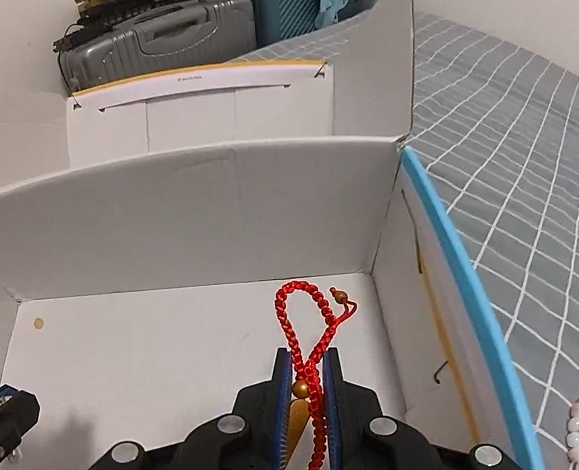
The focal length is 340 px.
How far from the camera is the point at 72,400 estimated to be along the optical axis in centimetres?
19.2

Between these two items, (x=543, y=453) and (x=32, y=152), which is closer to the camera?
(x=543, y=453)

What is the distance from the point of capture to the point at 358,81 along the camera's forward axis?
27.9cm

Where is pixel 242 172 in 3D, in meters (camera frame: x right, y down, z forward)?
(-0.026, -0.035, 0.188)

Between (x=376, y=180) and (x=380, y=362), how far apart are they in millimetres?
120

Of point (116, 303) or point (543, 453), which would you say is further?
point (116, 303)

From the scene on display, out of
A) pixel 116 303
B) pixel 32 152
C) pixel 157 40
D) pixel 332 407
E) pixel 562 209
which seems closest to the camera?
pixel 332 407

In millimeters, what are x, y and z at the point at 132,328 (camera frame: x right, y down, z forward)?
(-121, 68, 234)

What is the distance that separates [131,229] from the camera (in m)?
0.209

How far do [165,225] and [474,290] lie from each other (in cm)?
17.9

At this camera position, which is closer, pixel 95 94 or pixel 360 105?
pixel 360 105

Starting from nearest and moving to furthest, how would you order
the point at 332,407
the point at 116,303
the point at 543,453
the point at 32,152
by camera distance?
the point at 332,407, the point at 543,453, the point at 116,303, the point at 32,152

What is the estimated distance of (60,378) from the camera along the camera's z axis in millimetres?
203

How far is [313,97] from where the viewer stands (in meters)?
0.391

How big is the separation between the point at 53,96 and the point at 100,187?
0.280m

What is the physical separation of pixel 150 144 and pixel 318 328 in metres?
0.304

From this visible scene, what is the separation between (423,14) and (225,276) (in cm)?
108.0

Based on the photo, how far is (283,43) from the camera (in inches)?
29.71

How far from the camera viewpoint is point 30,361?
21.1cm

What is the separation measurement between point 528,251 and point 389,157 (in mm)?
218

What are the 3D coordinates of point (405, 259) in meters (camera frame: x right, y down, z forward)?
(0.066, 0.013, 0.187)

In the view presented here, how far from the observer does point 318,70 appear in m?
0.384

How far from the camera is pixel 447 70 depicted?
0.664 meters
